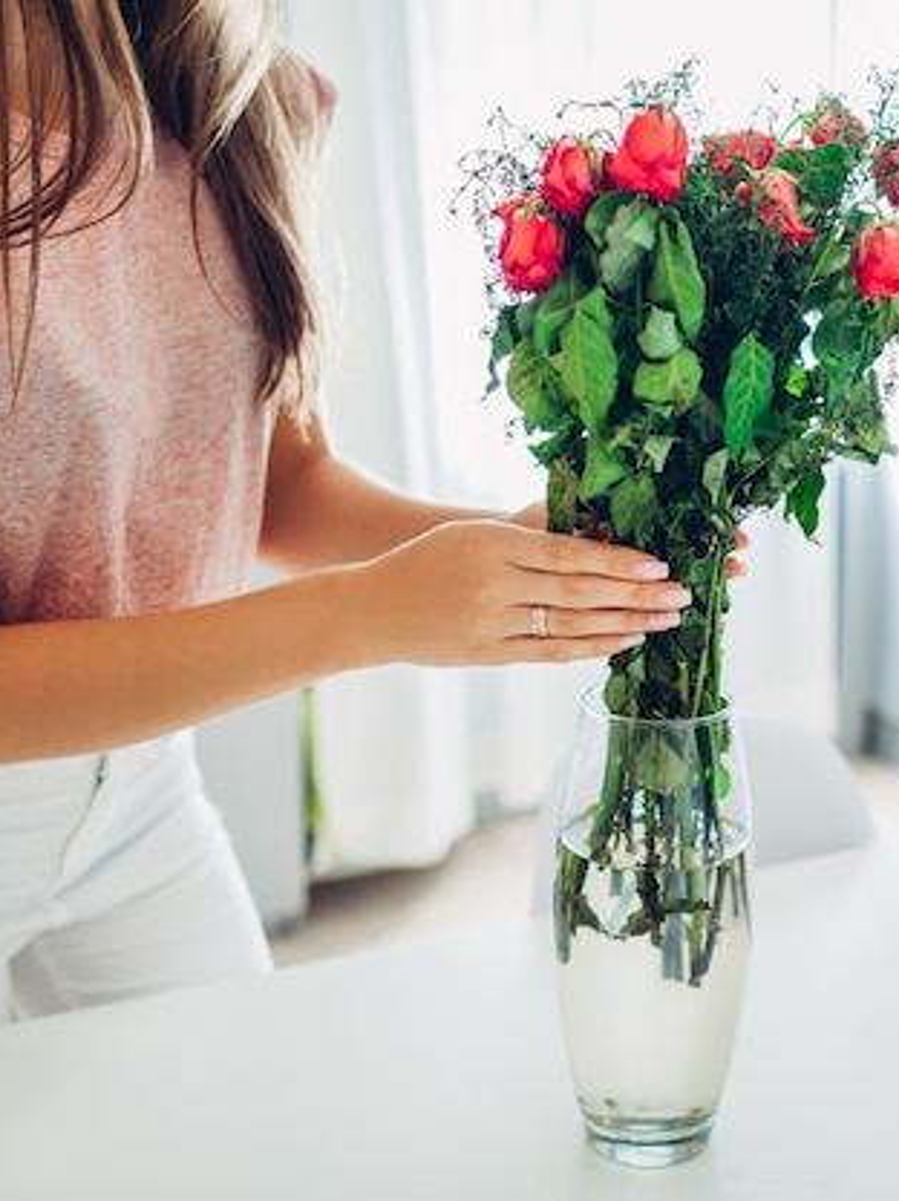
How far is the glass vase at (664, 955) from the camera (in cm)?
82.2
